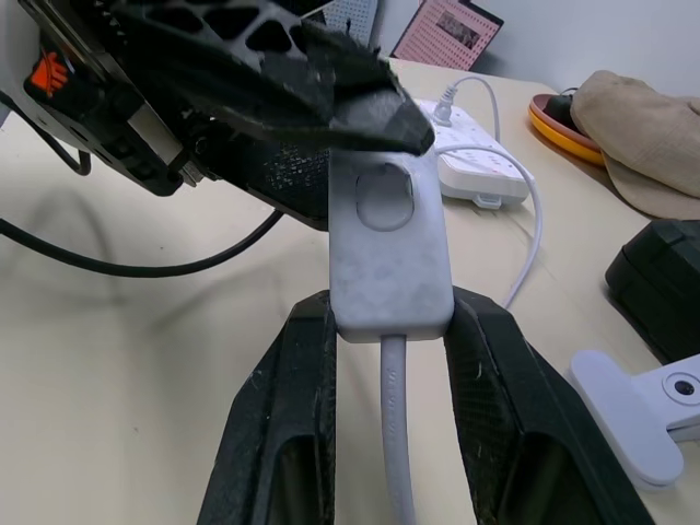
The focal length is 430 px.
Give me the range from the camera to the surface at (368, 146). In centimetres, please.
about 9.1 centimeters

Are the camera and the switch at (388, 247) separated by more than 4 centimeters? Return a boolean.
true

Tell me by how much the surface at (159, 428) is farther from the camera than the surface at (330, 374). In centimetres, please.
about 10.3 centimeters

Could you check if the surface at (82, 203) is closer to the camera than 18 centimeters? Return a boolean.
false

